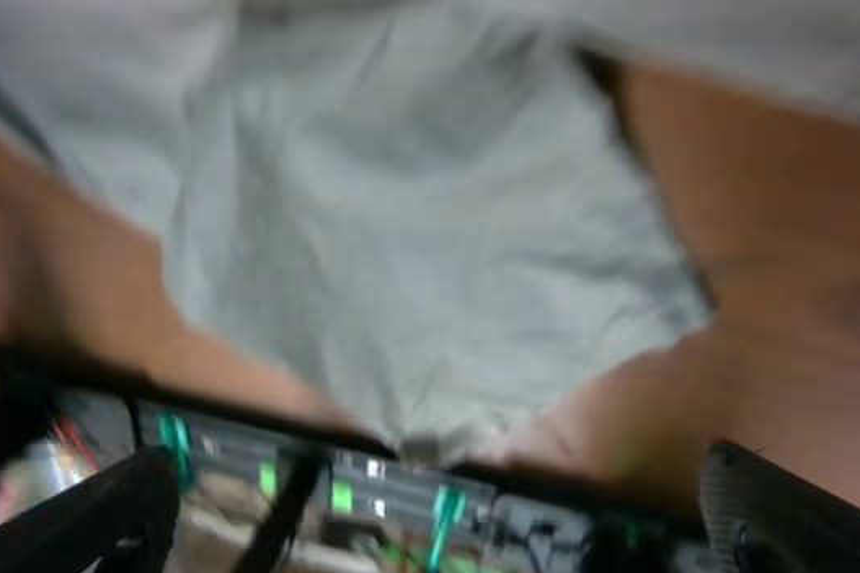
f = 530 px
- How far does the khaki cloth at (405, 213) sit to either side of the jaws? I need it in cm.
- 2.0 cm left
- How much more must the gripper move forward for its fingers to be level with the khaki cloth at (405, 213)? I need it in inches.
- 10.3 in
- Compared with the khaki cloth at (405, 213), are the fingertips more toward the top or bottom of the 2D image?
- bottom
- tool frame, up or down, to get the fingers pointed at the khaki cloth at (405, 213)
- down
